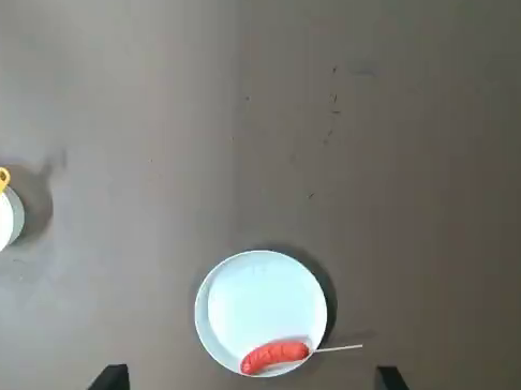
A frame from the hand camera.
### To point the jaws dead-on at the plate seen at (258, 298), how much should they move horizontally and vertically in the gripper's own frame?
Go 2.0 cm left and 9.9 cm down.

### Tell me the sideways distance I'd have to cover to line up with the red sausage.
Close to 1.0 cm right.

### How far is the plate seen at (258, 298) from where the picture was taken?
About 58.6 cm from the camera.

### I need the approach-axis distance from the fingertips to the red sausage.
Around 39.9 cm to go.

